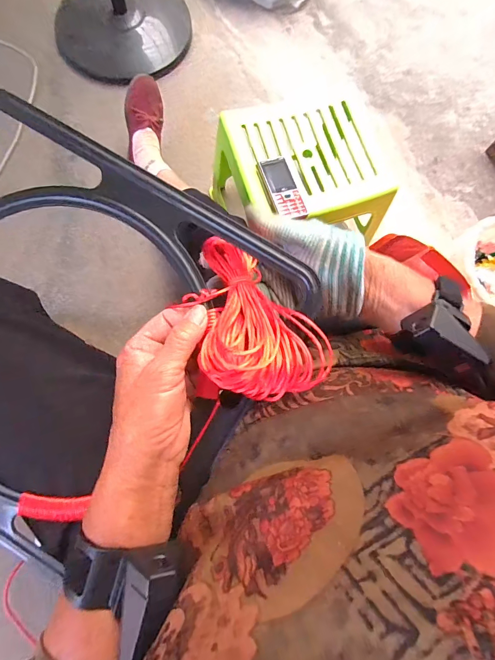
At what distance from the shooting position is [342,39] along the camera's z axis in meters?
1.06

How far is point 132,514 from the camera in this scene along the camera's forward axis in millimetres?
230

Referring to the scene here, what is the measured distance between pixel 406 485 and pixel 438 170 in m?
1.07

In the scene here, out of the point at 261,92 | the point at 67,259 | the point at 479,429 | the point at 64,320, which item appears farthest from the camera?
the point at 261,92

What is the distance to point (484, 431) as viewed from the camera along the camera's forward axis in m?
0.17

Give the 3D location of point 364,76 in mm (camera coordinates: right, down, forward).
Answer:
(354, -763, 1041)

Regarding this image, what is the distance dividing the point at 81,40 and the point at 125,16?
5.43 inches

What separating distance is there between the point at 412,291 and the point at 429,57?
3.878 feet

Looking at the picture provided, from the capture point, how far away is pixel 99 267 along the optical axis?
35.26 inches

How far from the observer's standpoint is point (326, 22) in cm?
107.7

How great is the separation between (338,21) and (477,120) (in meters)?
0.53

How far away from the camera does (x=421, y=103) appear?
1.02 m

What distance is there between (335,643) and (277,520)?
0.06 m

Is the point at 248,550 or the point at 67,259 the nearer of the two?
the point at 248,550

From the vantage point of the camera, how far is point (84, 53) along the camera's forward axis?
907mm

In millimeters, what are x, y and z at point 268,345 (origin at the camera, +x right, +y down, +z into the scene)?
(15, 11, 246)

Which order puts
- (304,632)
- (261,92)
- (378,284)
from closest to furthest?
(304,632) < (378,284) < (261,92)

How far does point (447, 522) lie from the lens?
14.4 centimetres

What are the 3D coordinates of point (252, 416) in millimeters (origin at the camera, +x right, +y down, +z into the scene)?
(4, 66, 264)

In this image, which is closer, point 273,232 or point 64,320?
point 273,232

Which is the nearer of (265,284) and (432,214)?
(265,284)

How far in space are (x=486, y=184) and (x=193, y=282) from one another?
106.0cm

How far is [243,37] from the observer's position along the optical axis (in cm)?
100.3
